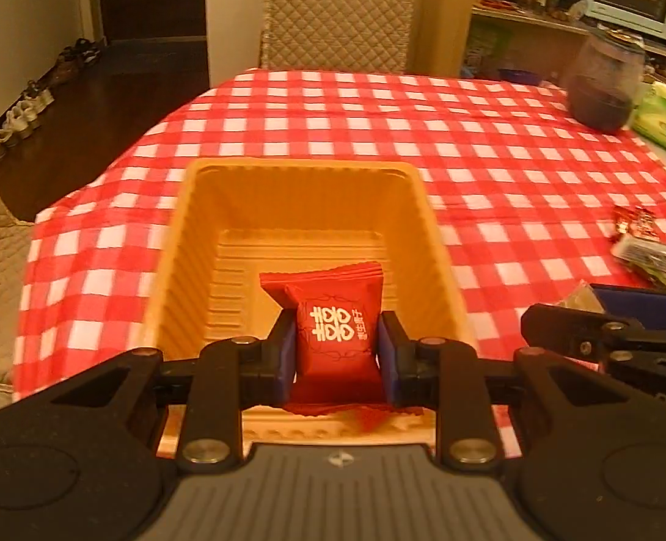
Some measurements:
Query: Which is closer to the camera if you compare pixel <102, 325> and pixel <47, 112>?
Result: Pixel <102, 325>.
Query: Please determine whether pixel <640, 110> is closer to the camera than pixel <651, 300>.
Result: No.
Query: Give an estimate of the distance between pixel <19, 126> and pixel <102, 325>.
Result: 210.8 centimeters.
